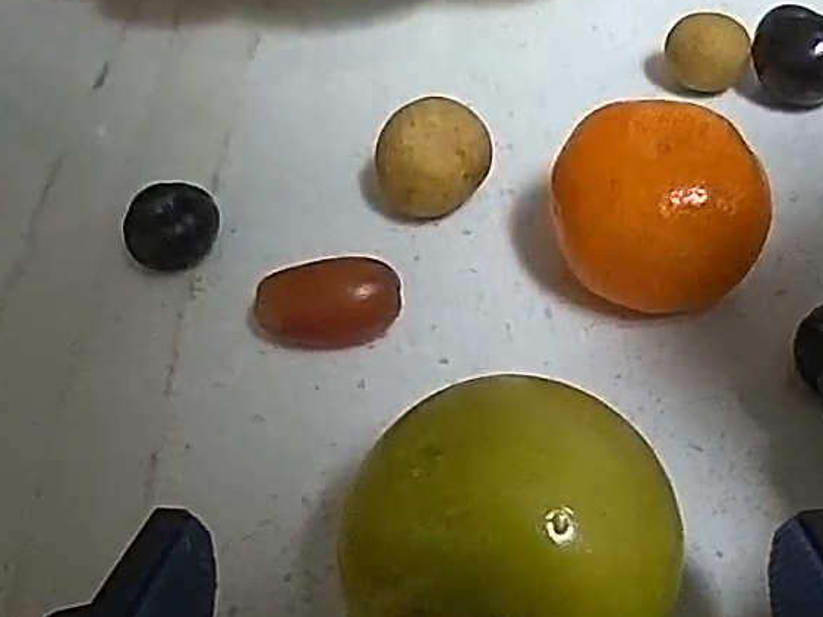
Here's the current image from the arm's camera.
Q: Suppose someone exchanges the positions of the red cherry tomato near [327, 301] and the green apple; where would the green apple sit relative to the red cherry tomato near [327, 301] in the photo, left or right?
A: left
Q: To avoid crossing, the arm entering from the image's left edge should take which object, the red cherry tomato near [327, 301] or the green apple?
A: the red cherry tomato
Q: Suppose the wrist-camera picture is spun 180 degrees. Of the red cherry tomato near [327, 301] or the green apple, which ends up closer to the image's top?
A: the green apple
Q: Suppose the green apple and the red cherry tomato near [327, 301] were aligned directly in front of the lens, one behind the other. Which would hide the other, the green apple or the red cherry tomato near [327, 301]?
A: the green apple
